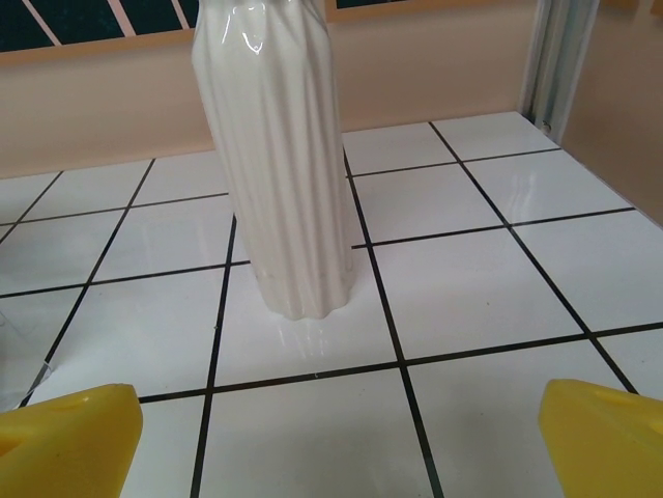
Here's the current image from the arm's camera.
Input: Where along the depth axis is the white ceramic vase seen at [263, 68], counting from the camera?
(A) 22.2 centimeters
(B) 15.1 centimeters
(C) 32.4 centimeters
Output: (B) 15.1 centimeters
